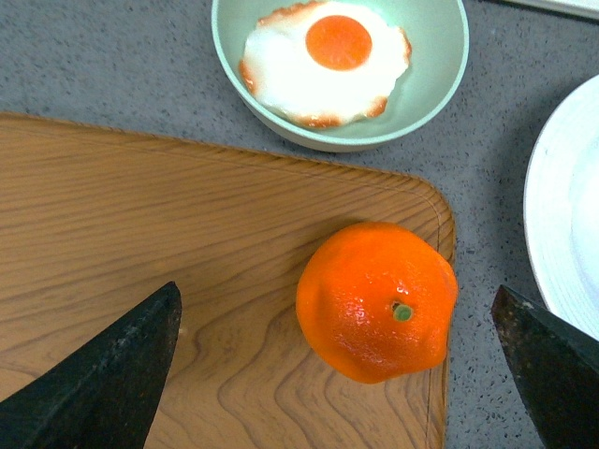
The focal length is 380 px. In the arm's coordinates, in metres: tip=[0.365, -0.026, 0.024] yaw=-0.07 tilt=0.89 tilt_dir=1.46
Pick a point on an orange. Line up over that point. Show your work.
Orange: at (376, 301)
Spot straight below the gripper: (310, 325)
Error right in the image: about 0.025 m
Error up in the image: about 0.009 m
Image right, in the arm's axes = (cos(yaw), sin(yaw)) = (cos(-0.07), sin(-0.07)) = (0.998, -0.070)
Image up, in the arm's axes = (-sin(yaw), cos(yaw)) = (0.070, 0.998)
Move = error right * image right + error up * image up = 0.025 * (0.998, -0.070) + 0.009 * (0.070, 0.998) = (0.026, 0.007) m
Target = tip + move = (0.365, -0.026) + (0.026, 0.007) = (0.391, -0.019) m
Length of the move = sqrt(0.026^2 + 0.007^2) = 0.027 m
Lined up to begin with (within 0.02 m)? 0.027 >= 0.02, so no
